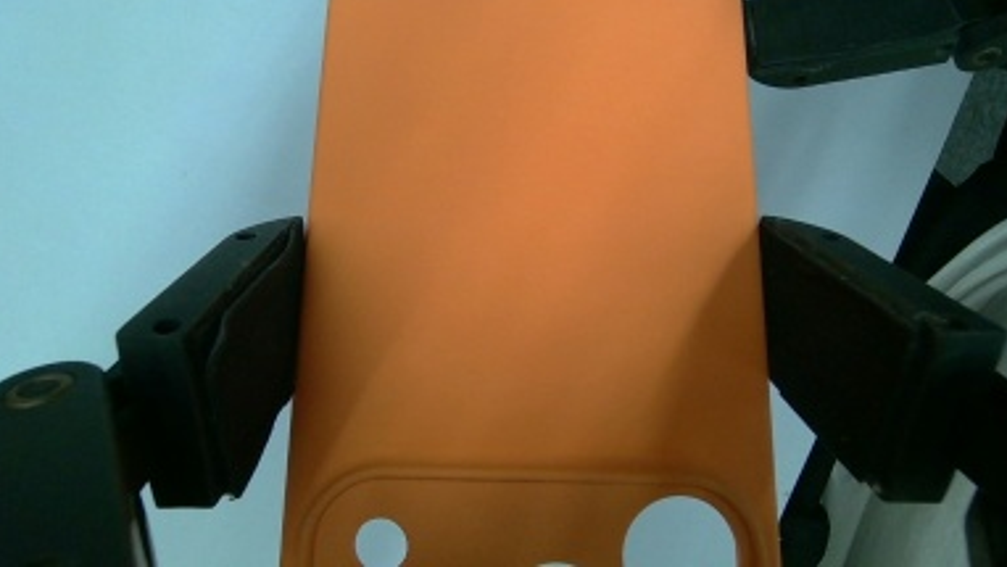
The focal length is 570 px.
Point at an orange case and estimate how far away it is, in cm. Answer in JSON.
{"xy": [533, 388], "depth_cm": 8.2}
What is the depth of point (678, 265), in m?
0.086
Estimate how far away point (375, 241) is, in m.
0.087
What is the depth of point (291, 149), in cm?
22.1
